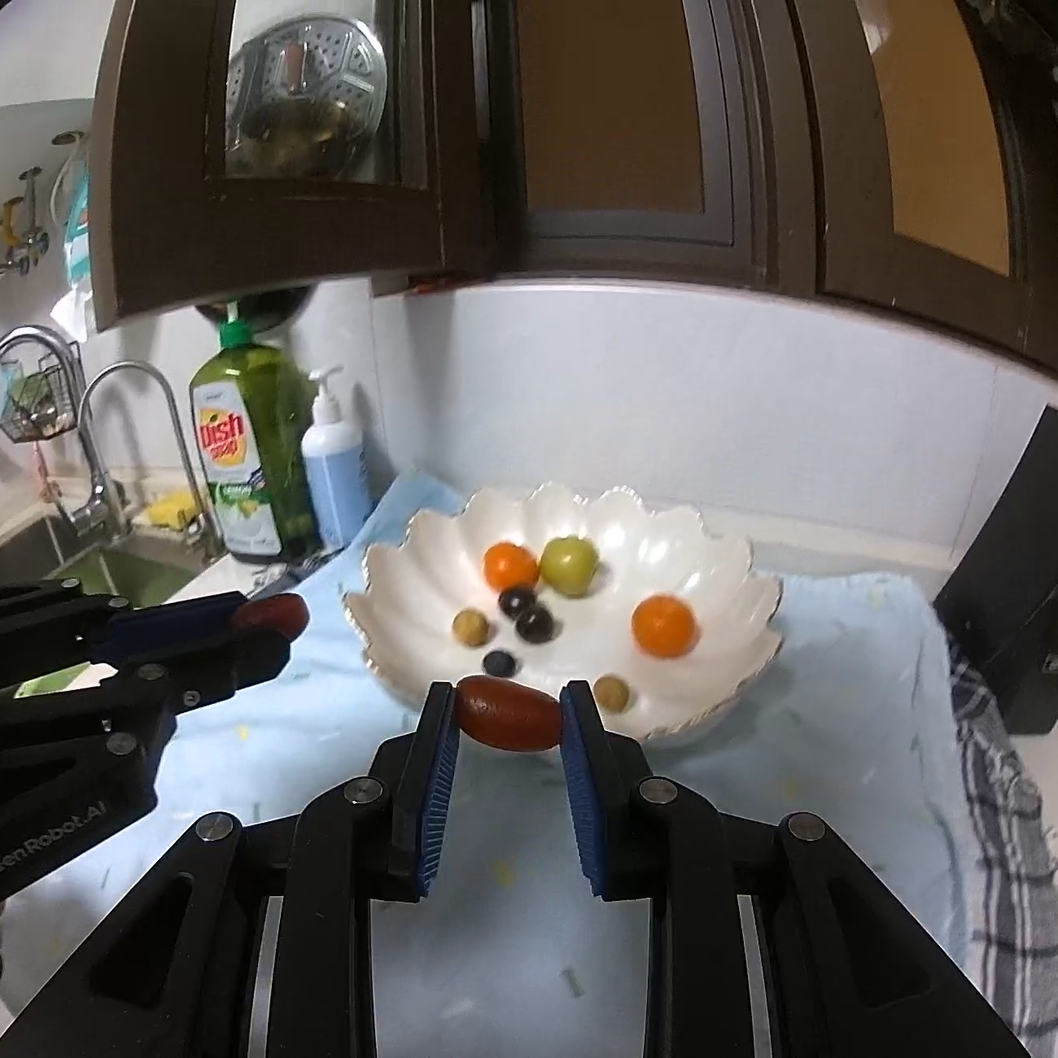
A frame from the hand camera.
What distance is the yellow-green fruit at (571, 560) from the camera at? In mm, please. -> 381
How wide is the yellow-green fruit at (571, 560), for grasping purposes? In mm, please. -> 44
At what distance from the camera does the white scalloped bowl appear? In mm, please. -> 382
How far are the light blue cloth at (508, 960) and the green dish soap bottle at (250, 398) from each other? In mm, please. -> 454
